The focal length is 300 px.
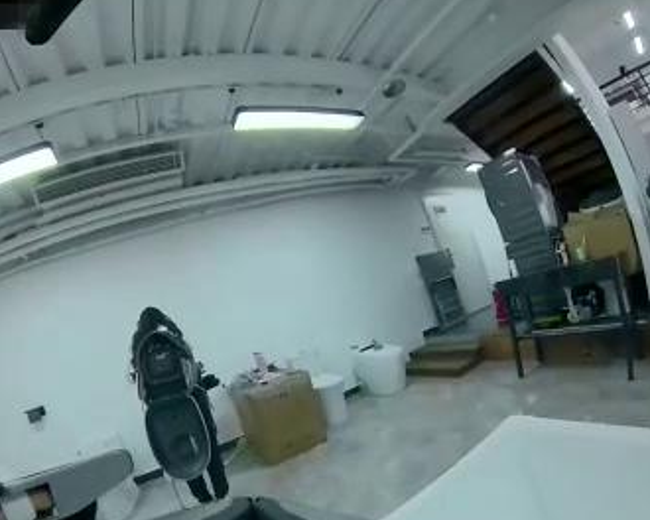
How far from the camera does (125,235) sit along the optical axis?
2632 millimetres

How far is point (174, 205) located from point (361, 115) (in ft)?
6.18

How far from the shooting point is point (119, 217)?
2.38 metres

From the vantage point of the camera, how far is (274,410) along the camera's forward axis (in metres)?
2.08

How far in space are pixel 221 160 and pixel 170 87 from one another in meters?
1.38

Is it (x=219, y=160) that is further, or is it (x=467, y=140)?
(x=467, y=140)

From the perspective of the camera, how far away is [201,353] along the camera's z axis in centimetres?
266.8

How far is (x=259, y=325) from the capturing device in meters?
3.06

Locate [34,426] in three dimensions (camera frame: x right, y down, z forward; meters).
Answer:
(-2.722, 1.404, 1.611)

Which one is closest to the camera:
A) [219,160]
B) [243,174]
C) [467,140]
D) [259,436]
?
[259,436]

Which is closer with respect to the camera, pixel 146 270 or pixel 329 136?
pixel 146 270

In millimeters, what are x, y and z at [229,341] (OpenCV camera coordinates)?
(-974, 819, 2844)

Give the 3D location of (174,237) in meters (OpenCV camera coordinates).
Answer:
(-1.566, -0.307, 2.937)

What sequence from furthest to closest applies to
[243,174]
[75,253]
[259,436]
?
[243,174], [75,253], [259,436]

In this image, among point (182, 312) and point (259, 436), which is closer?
point (259, 436)

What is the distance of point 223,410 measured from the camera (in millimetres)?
2523

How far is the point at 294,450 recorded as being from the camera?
80.90 inches

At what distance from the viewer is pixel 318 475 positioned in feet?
5.50

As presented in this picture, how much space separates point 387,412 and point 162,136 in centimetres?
304.4

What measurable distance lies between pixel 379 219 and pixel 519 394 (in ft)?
9.45

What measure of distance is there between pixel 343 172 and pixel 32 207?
3299 millimetres

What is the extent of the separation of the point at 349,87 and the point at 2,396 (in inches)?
175.16

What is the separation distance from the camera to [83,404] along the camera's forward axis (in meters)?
1.94
